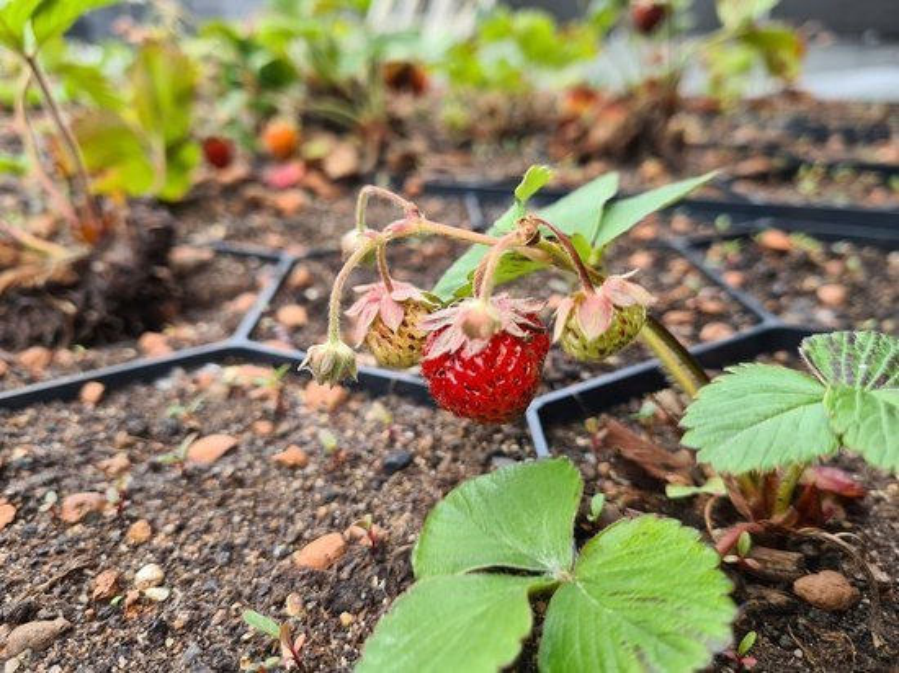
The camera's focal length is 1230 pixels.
Prompt: Jaw opening for the ripe red strawberry at column 486, row 358, in mm?
Response: I'd put it at 23 millimetres.

Prompt: What is the longest dimension of the green unripe strawberry at column 602, row 319, in mm?
Response: close to 16 millimetres

Prompt: Compare the depth of the green strawberry leaf at column 556, row 214 and the green unripe strawberry at column 602, row 319. Which is farther?
Response: The green strawberry leaf sits farther back.

